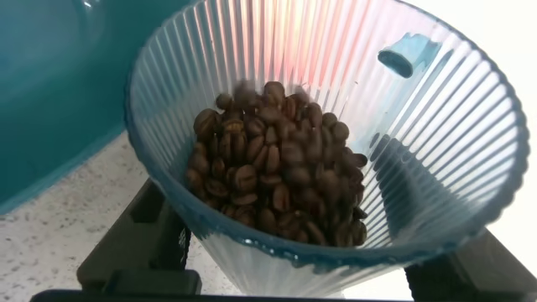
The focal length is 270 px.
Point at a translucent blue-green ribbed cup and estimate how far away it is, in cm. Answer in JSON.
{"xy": [435, 121], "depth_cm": 10.6}
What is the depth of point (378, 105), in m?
0.128
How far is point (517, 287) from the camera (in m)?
0.066
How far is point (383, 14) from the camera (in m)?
0.111
